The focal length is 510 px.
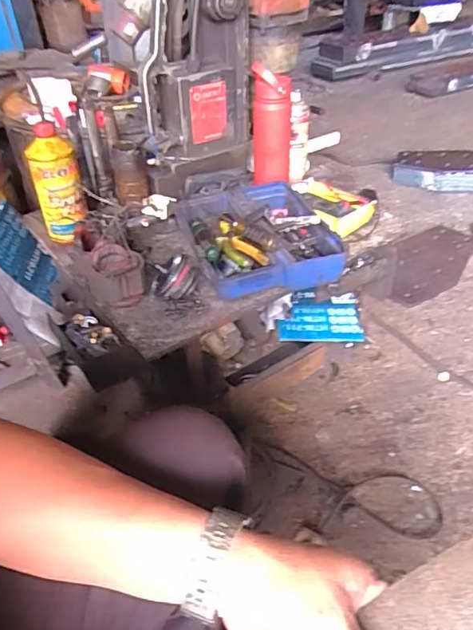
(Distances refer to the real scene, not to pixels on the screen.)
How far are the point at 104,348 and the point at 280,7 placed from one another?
2.494ft

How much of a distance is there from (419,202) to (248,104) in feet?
2.942

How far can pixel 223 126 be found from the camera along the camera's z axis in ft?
3.648

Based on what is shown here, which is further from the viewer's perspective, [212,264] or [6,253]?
[6,253]

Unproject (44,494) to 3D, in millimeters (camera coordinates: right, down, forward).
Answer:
(-134, 125, 356)

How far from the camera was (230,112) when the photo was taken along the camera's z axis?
3.656 feet

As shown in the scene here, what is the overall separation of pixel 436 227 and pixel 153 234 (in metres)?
0.976

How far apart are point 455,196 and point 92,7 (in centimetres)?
171.8

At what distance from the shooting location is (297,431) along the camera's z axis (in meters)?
1.025

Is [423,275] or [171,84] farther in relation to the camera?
[423,275]

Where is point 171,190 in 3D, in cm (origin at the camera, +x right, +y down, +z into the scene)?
(-13.5, -25.7, 106.5)

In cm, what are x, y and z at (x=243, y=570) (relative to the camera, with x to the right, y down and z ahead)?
(0.5, 16.7, 33.4)

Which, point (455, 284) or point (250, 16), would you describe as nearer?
point (250, 16)

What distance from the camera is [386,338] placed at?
1219 mm

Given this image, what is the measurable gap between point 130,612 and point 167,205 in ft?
2.613

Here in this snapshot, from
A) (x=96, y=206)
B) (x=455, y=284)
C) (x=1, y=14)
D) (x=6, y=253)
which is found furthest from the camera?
(x=1, y=14)

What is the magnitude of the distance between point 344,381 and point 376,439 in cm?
16.0

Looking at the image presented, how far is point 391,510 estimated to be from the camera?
2.933 feet

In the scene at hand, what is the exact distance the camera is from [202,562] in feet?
1.112

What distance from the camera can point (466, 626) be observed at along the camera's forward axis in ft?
0.996

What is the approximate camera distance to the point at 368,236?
1.018 metres

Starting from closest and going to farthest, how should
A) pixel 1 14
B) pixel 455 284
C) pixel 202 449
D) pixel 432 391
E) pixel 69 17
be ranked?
pixel 202 449, pixel 432 391, pixel 455 284, pixel 69 17, pixel 1 14

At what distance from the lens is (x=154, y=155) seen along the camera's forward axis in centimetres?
108.7
